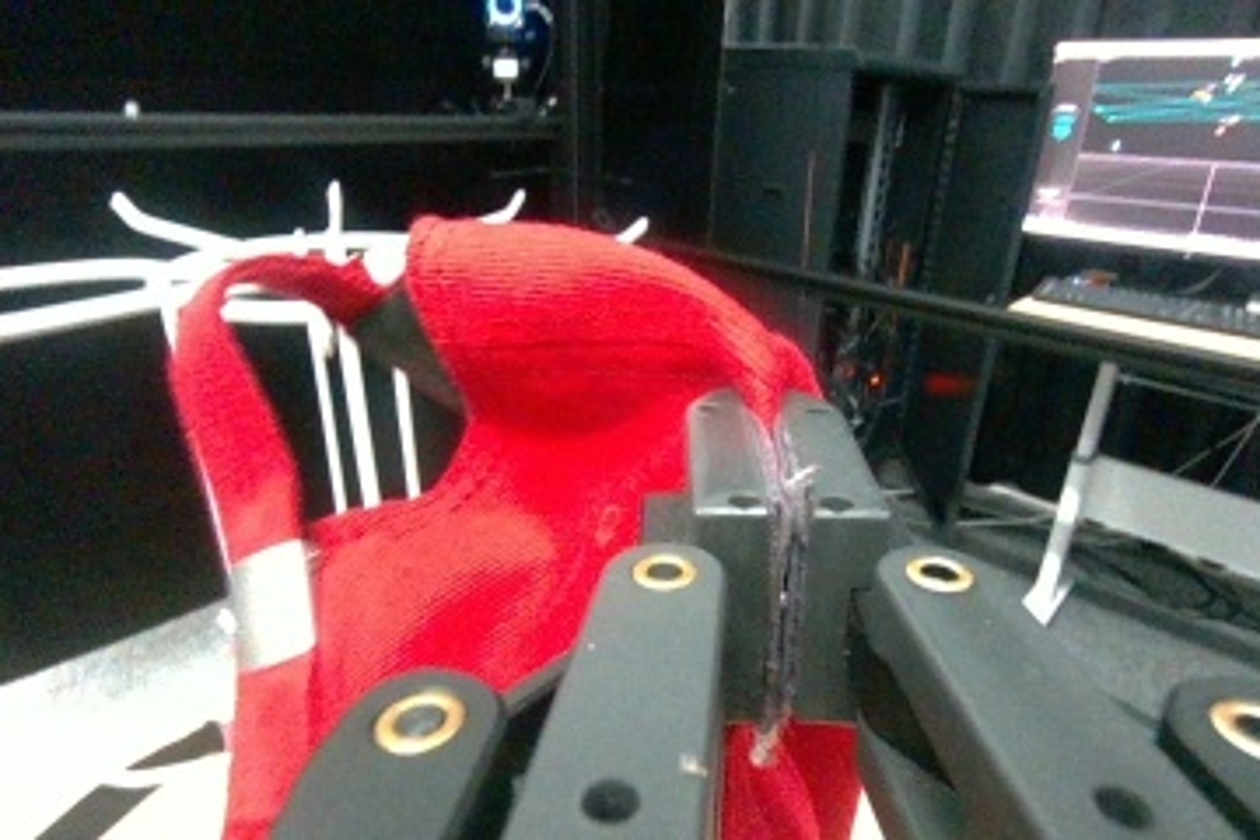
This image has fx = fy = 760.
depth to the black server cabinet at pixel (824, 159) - 152 centimeters
